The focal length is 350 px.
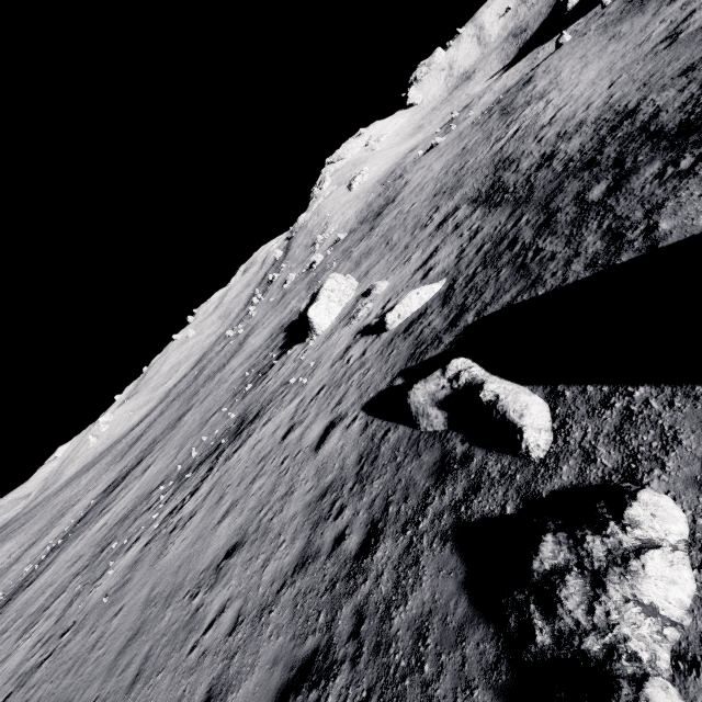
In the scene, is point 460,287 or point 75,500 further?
point 75,500

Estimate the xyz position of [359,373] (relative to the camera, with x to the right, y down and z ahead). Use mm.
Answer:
(337, 920, 14367)

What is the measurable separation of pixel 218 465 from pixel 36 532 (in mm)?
46746

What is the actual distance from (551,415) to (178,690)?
1007 centimetres

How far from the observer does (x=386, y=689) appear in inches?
191

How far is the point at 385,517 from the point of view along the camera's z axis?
7324 mm

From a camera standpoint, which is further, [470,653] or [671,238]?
[671,238]

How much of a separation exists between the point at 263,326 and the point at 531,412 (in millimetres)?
46307

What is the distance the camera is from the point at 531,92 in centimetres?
3519

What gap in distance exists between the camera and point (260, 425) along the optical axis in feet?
59.4

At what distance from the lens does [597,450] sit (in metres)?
5.07

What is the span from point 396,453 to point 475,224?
13976mm

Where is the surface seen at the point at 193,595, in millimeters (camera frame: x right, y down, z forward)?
(-4730, 7333, 10547)

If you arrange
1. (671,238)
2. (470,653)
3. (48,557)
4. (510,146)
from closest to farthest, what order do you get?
(470,653) → (671,238) → (510,146) → (48,557)

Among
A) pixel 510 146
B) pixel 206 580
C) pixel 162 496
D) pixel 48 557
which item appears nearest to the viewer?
pixel 206 580

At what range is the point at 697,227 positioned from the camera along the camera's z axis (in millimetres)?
6820

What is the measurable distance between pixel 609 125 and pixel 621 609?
60.4ft

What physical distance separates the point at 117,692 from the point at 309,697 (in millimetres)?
7903

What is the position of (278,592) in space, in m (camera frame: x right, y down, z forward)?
(-1.67, 5.54, 8.05)

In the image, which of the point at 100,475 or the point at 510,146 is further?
the point at 100,475

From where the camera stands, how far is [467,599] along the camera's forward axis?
16.1 ft

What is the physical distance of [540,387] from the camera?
22.2 ft

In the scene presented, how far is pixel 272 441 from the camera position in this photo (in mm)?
15312
